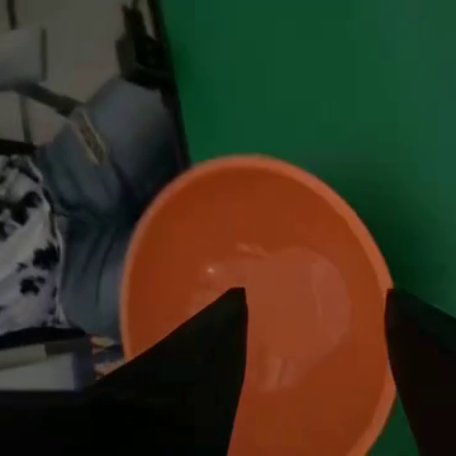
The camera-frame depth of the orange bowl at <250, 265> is 35 cm.
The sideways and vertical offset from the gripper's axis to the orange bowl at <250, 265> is 3 cm left and 10 cm down.
